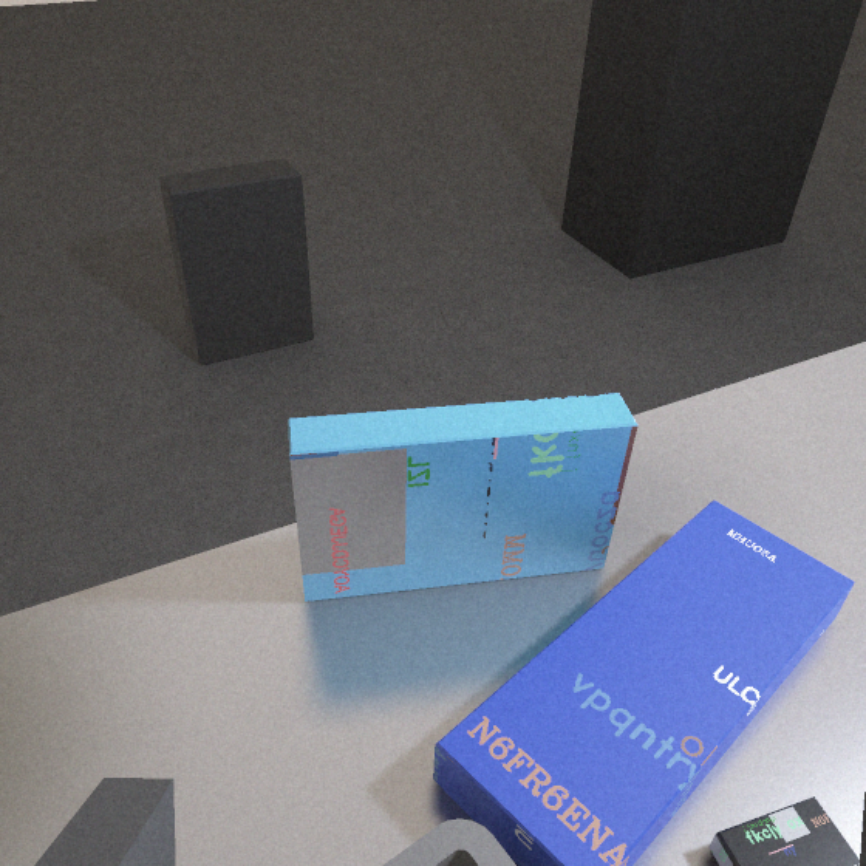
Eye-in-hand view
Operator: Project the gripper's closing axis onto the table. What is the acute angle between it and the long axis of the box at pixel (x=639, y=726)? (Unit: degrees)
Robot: 45
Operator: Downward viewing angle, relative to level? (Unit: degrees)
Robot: 39
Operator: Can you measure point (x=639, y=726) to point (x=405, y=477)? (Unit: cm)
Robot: 11.3
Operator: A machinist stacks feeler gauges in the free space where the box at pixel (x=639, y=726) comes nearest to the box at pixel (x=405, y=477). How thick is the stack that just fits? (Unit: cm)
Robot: 1.8
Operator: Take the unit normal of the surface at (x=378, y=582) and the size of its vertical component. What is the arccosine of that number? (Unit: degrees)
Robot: 90
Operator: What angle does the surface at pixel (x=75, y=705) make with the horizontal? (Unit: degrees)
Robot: 0
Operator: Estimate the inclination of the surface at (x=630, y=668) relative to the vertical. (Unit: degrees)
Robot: 90
